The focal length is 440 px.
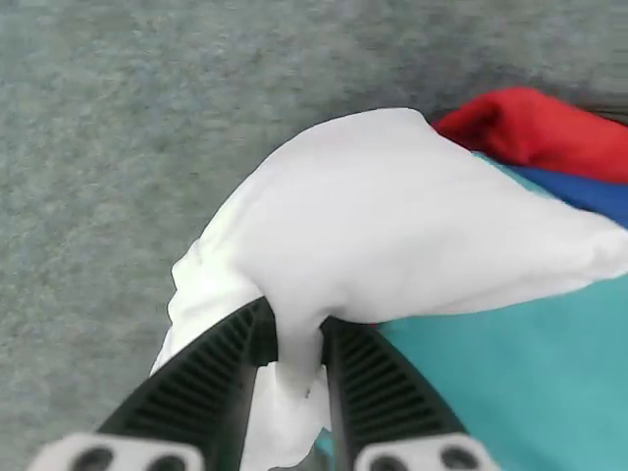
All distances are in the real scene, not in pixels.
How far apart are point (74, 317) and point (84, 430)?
64 mm

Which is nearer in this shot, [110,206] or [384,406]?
[384,406]

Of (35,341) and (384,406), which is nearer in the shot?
(384,406)

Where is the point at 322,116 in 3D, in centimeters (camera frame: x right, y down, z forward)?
(-0.1, -7.1, 26.4)

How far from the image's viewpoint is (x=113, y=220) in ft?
0.851

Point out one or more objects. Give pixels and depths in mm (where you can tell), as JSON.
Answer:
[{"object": "blue shirt", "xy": [593, 196]}, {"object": "red shirt", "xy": [539, 131], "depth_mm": 211}, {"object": "teal shirt", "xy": [509, 392]}, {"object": "folded white shirt", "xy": [392, 236]}]

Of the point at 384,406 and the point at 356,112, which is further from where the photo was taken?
the point at 356,112

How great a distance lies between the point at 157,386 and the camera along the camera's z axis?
0.090 metres

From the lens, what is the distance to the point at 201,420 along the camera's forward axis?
0.084 metres

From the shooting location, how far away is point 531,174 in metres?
0.205

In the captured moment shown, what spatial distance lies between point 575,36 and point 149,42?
257 millimetres

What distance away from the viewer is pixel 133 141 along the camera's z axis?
262 millimetres

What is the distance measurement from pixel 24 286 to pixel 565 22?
0.358 metres

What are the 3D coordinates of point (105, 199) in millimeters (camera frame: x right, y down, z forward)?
(-128, -21, 260)

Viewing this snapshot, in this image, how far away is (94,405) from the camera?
25.2 centimetres

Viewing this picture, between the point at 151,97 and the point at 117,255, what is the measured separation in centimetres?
9.6

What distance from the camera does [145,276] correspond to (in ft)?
0.843

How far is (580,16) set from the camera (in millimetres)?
268
